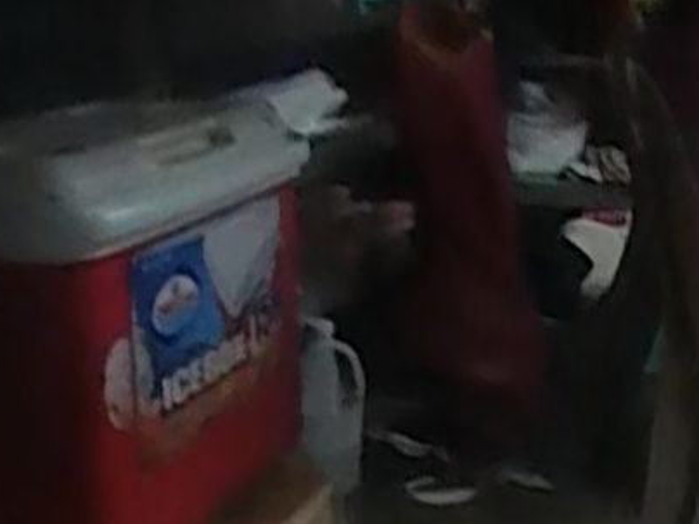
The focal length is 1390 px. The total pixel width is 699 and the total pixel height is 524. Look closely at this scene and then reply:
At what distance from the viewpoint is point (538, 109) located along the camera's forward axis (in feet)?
7.041

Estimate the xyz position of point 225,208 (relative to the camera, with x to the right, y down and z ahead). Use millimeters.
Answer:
(-87, -38, 988)

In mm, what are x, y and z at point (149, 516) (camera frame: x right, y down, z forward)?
(-139, 177, 974)

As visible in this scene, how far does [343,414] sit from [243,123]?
0.774m

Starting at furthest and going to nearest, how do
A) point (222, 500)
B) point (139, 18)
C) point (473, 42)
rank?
point (473, 42) > point (139, 18) > point (222, 500)

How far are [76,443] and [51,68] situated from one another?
1.560 feet

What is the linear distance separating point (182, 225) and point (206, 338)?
8.3 centimetres

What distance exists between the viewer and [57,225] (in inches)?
33.00

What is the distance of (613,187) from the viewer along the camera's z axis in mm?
2031

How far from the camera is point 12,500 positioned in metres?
1.000

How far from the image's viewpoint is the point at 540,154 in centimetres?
221.9

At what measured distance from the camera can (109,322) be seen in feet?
2.976

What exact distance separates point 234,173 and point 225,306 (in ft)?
0.313

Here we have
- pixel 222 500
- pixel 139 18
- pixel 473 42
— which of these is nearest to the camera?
pixel 222 500

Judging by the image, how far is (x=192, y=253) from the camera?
96.7 centimetres

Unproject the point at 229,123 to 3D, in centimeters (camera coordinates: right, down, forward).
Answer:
(-8.8, -10.2, 103.1)

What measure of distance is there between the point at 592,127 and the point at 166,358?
1159 millimetres

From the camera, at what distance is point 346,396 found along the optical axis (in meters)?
1.752

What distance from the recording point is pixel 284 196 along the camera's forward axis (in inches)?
41.35

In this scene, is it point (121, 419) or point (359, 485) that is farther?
point (359, 485)

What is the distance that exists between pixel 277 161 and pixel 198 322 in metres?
0.150
